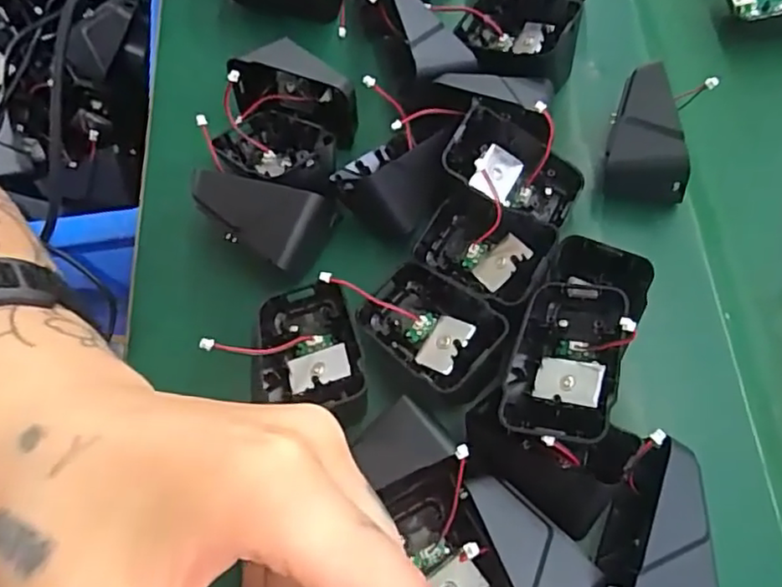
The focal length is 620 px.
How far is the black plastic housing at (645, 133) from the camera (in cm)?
32.4
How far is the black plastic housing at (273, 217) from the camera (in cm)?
30.8
